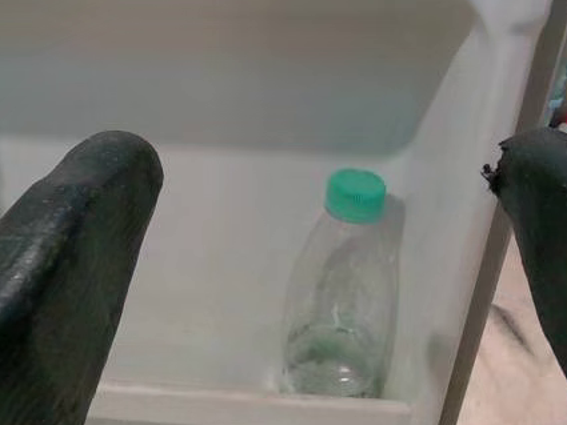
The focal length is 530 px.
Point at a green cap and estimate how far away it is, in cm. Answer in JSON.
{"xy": [355, 195], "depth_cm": 25.0}
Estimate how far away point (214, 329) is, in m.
0.318
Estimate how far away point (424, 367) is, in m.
0.240
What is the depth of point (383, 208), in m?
0.263
